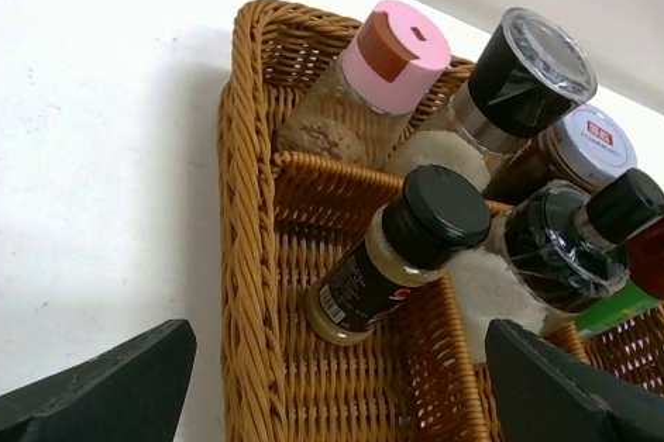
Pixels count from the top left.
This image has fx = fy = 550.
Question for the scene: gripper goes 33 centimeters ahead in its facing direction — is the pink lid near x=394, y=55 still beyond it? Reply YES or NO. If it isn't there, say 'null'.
NO
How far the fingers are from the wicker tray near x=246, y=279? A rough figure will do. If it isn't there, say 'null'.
8 centimeters
